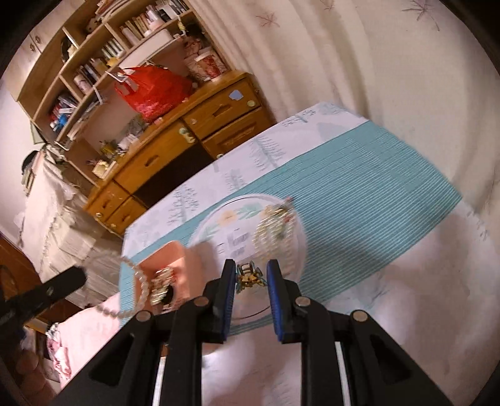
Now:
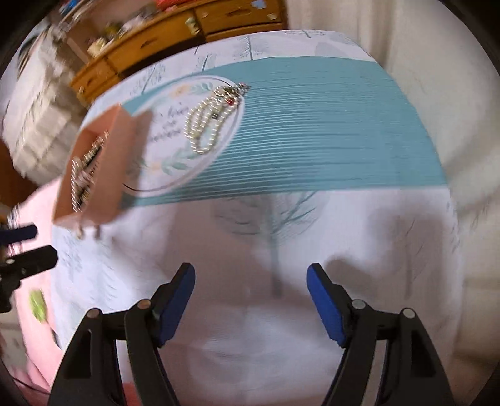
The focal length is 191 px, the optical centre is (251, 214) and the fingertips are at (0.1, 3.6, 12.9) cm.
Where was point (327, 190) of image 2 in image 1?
[392, 261]
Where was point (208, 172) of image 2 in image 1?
[302, 286]
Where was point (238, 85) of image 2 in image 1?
[284, 200]
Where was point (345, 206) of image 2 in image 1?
[408, 266]
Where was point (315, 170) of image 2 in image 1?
[379, 251]
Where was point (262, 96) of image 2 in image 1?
[310, 204]
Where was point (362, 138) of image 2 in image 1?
[397, 206]
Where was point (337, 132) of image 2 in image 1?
[380, 211]
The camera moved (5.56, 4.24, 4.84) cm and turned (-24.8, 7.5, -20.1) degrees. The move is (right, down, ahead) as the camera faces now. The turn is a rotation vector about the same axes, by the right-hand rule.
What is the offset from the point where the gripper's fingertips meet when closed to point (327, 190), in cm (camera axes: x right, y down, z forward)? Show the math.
Same point in image 1: (392, 261)
Lens distortion: too large to triangulate
Depth by eye ≈ 15.5 cm
Right of the camera ≈ 6.7 cm
Down from the camera ≈ -2.1 cm
Offset = (right, down, depth) - fingertips = (6.7, -2.1, 15.5) - (0.1, 3.6, 12.9) = (6.6, -5.7, 2.6) cm
Between the fingers? no
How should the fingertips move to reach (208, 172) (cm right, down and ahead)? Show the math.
Same point in image 1: (302, 286)
Lens distortion: small
Corrected for the turn = (302, 286) rotated by (24.8, -7.5, 20.1) degrees = (262, 209)
Parallax in x = 262 - 208 = 54 px
Pixels from centre = 262 - 251 = 11 px
Depth = (focal length · move right - pixels from centre · move ahead) / parallax = (191 · 5.56 - 11 · 4.84) / 54 = (1061.96 - 53.24) / 54 = 1008.72 / 54 = 18.7 cm
Right of the camera ≈ -4.3 cm
Down from the camera ≈ -4.3 cm
Offset = (right, down, depth) - fingertips = (-4.3, -4.3, 18.7) - (0.1, 3.6, 12.9) = (-4.4, -7.9, 5.8) cm
Between the fingers? no
